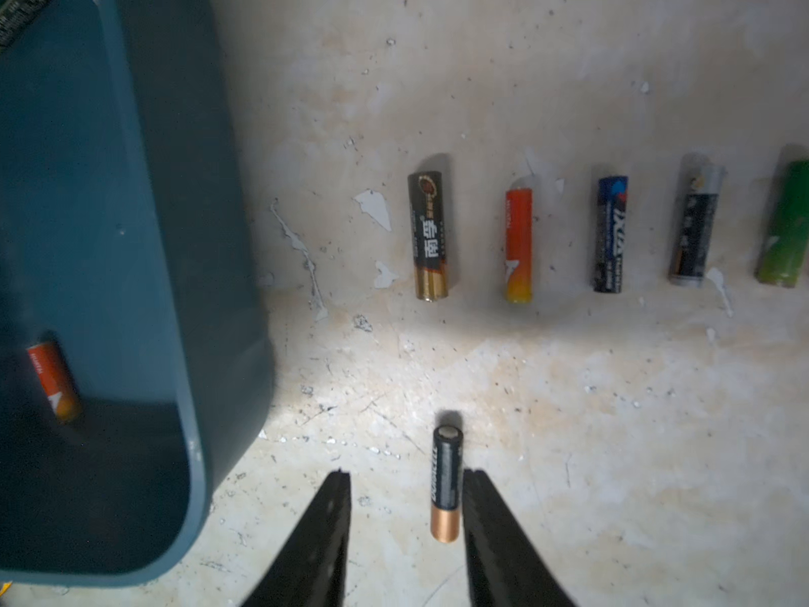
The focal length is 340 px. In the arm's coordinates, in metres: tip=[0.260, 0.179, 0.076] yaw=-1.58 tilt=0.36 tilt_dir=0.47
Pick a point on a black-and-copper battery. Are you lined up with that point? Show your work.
Black-and-copper battery: pixel (426, 190)
Where the gripper would land: (426, 392)
Gap right in the picture ≈ -0.002 m
Gap up in the picture ≈ 0.084 m
Picture right, in the arm's axes = (cos(yaw), sin(yaw)) = (cos(-1.58), sin(-1.58)) = (-0.009, -1.000)
Picture up, in the arm's axes = (-sin(yaw), cos(yaw)) = (1.000, -0.009)
Move = gap right * picture right + gap up * picture up = -0.002 * (-0.009, -1.000) + 0.084 * (1.000, -0.009) = (0.084, 0.001) m
Goal = tip + move = (0.260, 0.179) + (0.084, 0.001) = (0.344, 0.180) m
Length of the move = sqrt(0.084^2 + 0.001^2) = 0.084 m
Lined up (within 0.02 m)? 0.084 >= 0.02, so no
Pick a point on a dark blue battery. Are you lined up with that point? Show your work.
Dark blue battery: pixel (611, 192)
Where the gripper would land: (426, 392)
Gap right in the picture ≈ 0.068 m
Gap up in the picture ≈ 0.083 m
Picture right, in the arm's axes = (cos(yaw), sin(yaw)) = (cos(-1.58), sin(-1.58)) = (-0.009, -1.000)
Picture up, in the arm's axes = (-sin(yaw), cos(yaw)) = (1.000, -0.009)
Move = gap right * picture right + gap up * picture up = 0.068 * (-0.009, -1.000) + 0.083 * (1.000, -0.009) = (0.082, -0.069) m
Goal = tip + move = (0.260, 0.179) + (0.082, -0.069) = (0.342, 0.110) m
Length of the move = sqrt(0.082^2 + (-0.069)^2) = 0.107 m
Lined up (within 0.02 m)? 0.107 >= 0.02, so no
